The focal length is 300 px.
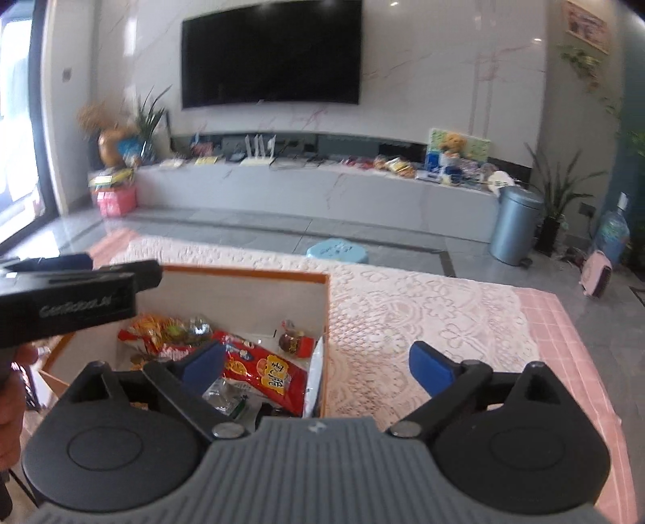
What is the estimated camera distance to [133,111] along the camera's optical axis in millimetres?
1832

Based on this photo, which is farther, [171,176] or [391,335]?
[171,176]

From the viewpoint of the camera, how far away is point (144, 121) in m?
1.753

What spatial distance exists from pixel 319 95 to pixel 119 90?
5.674ft

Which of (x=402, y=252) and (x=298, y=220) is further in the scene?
(x=298, y=220)

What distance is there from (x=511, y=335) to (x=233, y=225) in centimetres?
159.4

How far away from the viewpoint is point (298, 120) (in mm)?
1743

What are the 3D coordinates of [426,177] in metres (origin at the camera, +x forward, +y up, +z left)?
(1.612, 0.547, -0.622)

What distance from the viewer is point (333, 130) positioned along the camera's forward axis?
5.717ft

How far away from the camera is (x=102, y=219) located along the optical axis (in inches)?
73.54

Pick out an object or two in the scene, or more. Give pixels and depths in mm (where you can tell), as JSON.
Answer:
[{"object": "lace cloth", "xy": [423, 306]}, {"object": "orange chips bag", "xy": [153, 330], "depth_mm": 351}, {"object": "red packet", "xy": [262, 370], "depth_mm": 312}, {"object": "small dark sweet pack", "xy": [294, 343], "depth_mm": 372}]

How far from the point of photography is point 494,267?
1413 millimetres

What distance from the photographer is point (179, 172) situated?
1810mm

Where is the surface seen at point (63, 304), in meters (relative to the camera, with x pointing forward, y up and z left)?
(0.098, -0.014, 0.113)

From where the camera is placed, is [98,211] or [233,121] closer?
[233,121]

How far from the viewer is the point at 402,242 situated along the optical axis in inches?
63.23

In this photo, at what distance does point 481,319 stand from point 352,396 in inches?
10.96

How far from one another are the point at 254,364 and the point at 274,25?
1.870 m
